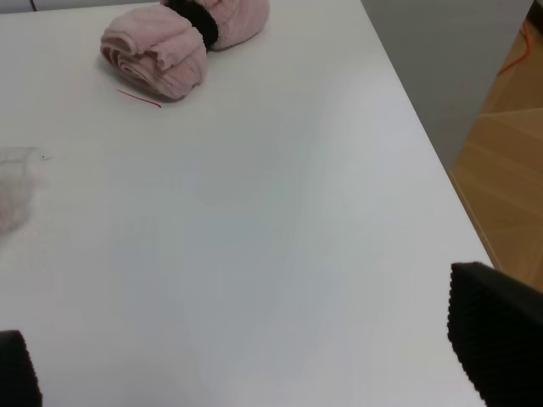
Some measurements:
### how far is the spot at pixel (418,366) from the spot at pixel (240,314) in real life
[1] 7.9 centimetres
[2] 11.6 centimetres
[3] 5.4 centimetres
[2] 11.6 centimetres

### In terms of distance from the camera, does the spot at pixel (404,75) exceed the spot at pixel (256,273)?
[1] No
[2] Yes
[2] Yes

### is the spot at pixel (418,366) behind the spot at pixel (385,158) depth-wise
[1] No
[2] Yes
[1] No

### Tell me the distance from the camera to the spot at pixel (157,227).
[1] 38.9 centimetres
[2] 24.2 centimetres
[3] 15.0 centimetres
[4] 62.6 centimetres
[1] 38.9 centimetres

